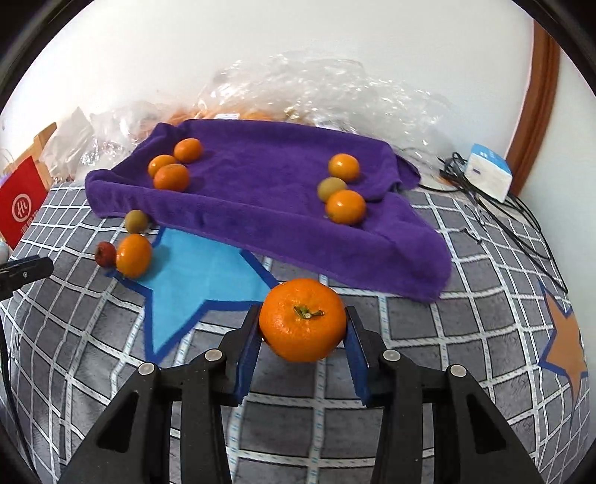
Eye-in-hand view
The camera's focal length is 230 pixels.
depth reading for the checked cover at column 335, row 428: 9.6 centimetres.
the greenish fruit at column 332, row 188 observed depth: 20.2 centimetres.
estimated 3D distance, the spot at pixel column 138, row 252 to the red fruit at column 105, row 253: 4.5 centimetres.
the stem-up mandarin at column 303, row 320 z-depth: 9.4 centimetres.
nearer item, the spot at pixel column 369, row 337 vs the purple towel at column 261, row 179: The spot at pixel column 369, row 337.
camera-to-red fruit at column 105, row 253 distance: 14.5 centimetres.
